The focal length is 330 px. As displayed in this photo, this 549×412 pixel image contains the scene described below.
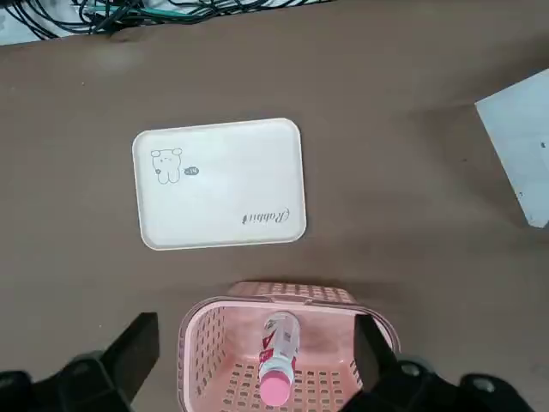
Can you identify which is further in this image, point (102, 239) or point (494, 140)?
point (102, 239)

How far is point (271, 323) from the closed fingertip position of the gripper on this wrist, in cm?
43.5

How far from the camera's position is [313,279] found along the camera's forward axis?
0.613 metres

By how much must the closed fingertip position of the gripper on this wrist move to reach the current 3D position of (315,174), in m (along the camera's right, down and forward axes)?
(0.079, -0.116, 0.444)

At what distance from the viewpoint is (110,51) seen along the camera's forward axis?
2.007 ft

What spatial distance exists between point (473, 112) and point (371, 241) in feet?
0.938

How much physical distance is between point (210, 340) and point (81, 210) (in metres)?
0.353

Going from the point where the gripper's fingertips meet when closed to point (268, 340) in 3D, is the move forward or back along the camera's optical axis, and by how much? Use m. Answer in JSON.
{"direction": "forward", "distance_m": 0.352}

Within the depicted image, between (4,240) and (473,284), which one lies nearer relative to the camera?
(473,284)

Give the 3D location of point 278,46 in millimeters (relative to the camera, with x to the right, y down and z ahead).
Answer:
(4, -292, 590)

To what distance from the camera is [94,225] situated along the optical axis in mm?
636

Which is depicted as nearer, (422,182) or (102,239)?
(422,182)

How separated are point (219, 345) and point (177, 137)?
1.258 ft

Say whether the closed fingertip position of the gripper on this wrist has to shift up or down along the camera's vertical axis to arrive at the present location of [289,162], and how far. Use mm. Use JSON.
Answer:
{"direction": "up", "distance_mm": 137}

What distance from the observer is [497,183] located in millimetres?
579

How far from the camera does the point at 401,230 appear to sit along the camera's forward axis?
1.956 ft

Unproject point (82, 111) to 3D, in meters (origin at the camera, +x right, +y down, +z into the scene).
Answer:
(-0.365, -0.188, 0.623)

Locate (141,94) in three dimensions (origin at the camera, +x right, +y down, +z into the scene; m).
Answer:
(-0.248, -0.215, 0.613)

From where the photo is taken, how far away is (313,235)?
0.608 metres

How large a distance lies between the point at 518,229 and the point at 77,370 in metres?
0.687

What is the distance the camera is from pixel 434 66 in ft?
1.882

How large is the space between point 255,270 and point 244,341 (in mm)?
136

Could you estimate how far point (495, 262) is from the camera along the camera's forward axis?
1.930 ft

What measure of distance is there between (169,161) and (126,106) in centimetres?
13.1

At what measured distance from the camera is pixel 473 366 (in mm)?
603
